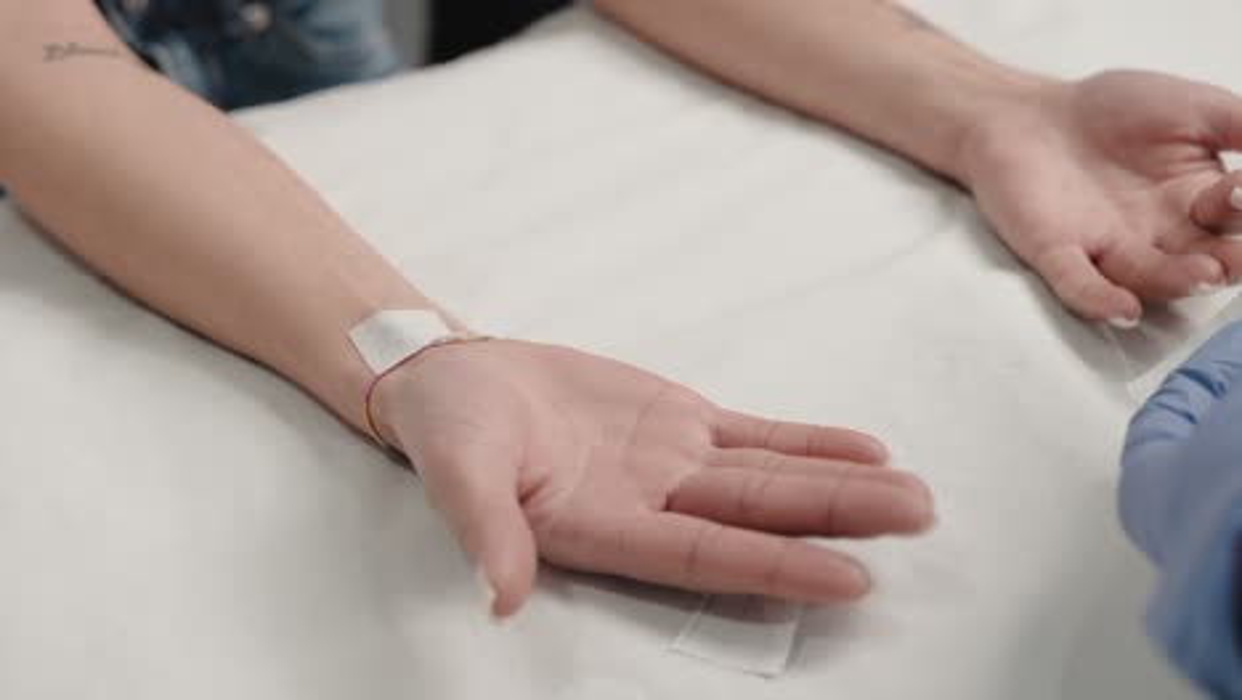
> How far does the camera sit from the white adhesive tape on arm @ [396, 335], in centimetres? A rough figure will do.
75 centimeters
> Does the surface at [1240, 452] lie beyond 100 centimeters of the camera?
Nope
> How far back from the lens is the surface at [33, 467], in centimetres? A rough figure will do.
72 centimeters
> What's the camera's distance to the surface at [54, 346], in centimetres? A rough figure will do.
77 centimeters
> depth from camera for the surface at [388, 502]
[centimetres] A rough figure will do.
72 centimeters
